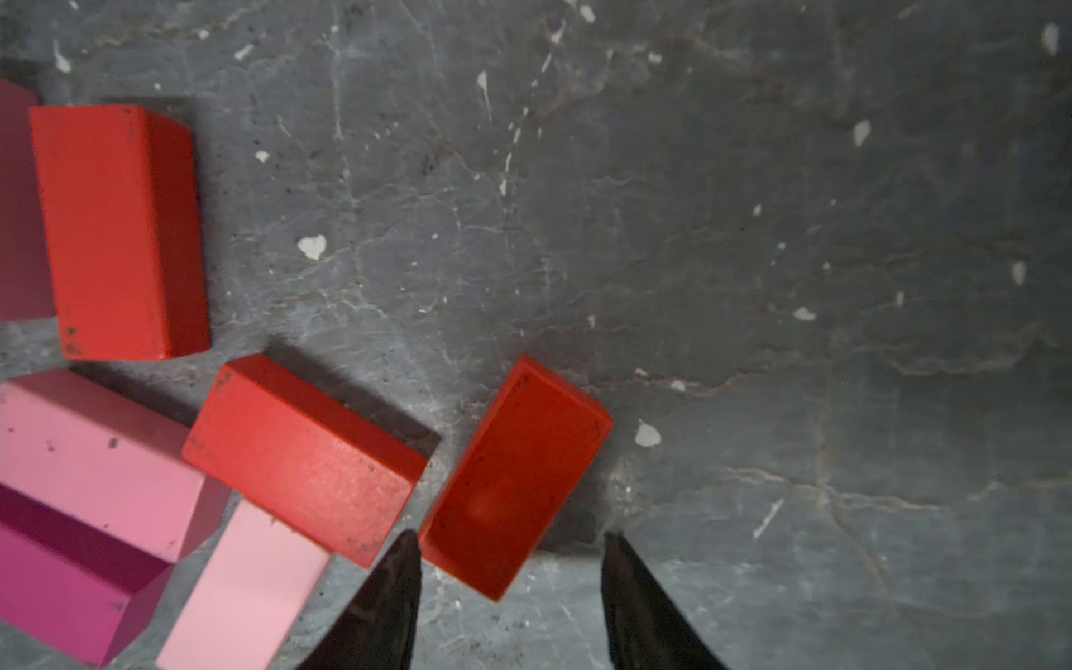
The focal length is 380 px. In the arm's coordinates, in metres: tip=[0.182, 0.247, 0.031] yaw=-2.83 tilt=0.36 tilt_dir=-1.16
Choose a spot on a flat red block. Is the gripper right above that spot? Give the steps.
Flat red block: pixel (517, 475)
Where the gripper would land: (520, 528)
Offset right in the image: about 0.000 m
Offset up in the image: about 0.015 m
Image right, in the arm's axes = (cos(yaw), sin(yaw)) = (cos(-2.83), sin(-2.83)) = (-0.952, -0.307)
Image up, in the arm's axes = (-sin(yaw), cos(yaw)) = (0.307, -0.952)
Move = offset right * image right + offset up * image up = 0.000 * (-0.952, -0.307) + 0.015 * (0.307, -0.952) = (0.005, -0.014) m
New position = tip + move = (0.182, 0.247) + (0.005, -0.014) = (0.187, 0.233) m
Length of the move = sqrt(0.005^2 + (-0.014)^2) = 0.015 m
Lined up (within 0.02 m)? 0.015 < 0.02, so yes
